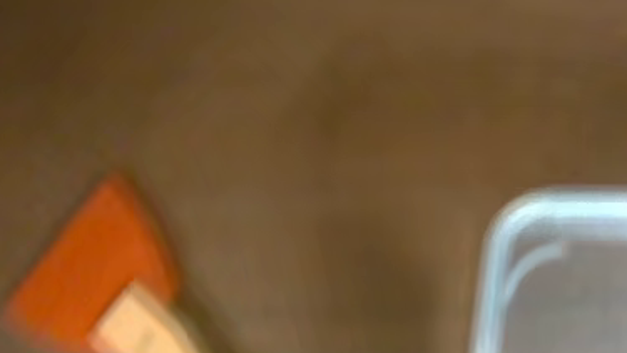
Question: depth of the spot at pixel (x=505, y=323)
Answer: Approx. 0.257 m

Question: I'd like the distance from the camera to the spot at pixel (x=622, y=348).
Answer: Approx. 0.245 m

Question: is the spot at pixel (x=116, y=348) closer than 0.2 m to the camera
Answer: No

Question: What's the z-distance of the spot at pixel (x=223, y=161) from the camera?
Answer: Approx. 0.293 m

Question: depth of the spot at pixel (x=549, y=256)
Answer: Approx. 0.256 m

Question: What depth would a depth sensor at the camera report for the spot at pixel (x=39, y=240)?
Answer: Approx. 0.311 m

Question: How much distance separates the camera from the spot at pixel (x=229, y=273)?
Answer: Approx. 0.287 m

